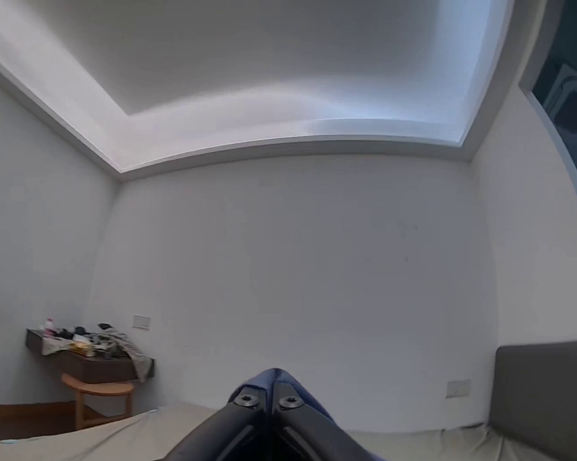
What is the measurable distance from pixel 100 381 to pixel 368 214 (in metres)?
1.942

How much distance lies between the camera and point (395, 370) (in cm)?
119.8

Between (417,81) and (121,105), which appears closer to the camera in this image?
(417,81)

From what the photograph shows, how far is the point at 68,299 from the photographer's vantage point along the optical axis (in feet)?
5.034

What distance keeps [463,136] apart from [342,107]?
959mm

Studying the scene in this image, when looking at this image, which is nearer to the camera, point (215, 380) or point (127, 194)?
point (215, 380)

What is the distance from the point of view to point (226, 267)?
1.636 meters

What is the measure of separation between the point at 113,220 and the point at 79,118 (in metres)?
1.088

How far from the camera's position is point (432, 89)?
1.556 metres

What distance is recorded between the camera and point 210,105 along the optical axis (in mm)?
1899

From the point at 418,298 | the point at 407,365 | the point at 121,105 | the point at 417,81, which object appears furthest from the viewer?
the point at 121,105

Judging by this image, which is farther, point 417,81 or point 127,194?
point 127,194

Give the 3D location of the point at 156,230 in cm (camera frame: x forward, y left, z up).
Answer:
(188.3, 108.3, 3.1)

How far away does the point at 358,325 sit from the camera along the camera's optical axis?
1.348 m

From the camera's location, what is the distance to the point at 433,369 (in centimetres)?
115.7

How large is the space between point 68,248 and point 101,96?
1381 mm

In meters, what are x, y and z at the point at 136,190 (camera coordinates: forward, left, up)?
(2.145, 1.460, 0.443)

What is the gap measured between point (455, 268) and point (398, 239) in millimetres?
428

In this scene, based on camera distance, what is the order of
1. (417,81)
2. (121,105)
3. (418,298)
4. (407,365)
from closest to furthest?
(407,365), (418,298), (417,81), (121,105)

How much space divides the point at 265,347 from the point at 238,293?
0.387 meters

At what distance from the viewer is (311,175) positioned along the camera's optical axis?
1836 mm

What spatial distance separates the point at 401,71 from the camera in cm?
149.1

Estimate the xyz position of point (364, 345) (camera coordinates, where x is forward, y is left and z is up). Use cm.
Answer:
(129.2, -45.0, -64.5)
